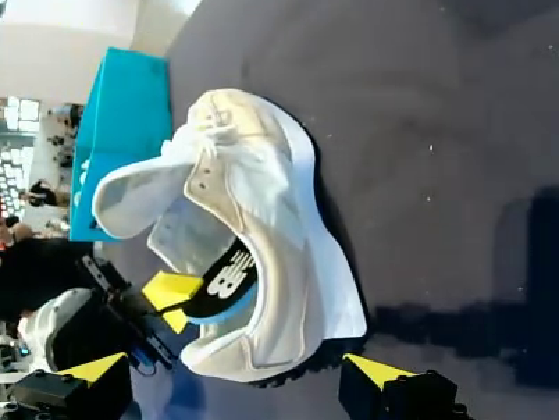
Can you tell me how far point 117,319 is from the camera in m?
0.209

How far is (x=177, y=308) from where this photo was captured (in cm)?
18.6

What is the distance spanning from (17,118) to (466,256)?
8.052 metres

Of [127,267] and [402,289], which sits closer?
[402,289]

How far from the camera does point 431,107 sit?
178 mm

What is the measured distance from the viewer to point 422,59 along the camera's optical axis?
18.2 cm

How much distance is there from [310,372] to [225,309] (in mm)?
115

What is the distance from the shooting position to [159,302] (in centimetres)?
18.9

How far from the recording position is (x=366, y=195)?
21.3 cm

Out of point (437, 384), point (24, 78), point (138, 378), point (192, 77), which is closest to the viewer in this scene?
point (437, 384)

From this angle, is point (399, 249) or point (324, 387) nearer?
point (399, 249)

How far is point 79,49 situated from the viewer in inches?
157.64

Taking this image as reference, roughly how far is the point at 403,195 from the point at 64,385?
0.685 ft

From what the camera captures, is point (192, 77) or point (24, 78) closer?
point (192, 77)

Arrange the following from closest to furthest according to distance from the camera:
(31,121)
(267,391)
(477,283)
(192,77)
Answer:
(477,283)
(267,391)
(192,77)
(31,121)

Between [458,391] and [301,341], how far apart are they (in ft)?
0.380

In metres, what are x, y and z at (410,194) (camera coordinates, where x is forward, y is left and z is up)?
(0.187, -0.091, 0.013)

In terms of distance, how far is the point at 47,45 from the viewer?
11.602 ft

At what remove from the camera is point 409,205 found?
7.37 inches

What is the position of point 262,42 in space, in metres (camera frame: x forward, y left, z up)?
(0.319, 0.014, 0.208)

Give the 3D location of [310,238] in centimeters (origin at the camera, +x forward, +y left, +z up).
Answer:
(20.4, -2.2, -2.0)

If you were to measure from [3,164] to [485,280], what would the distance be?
8300mm

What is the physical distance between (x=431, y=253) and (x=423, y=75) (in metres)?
0.127
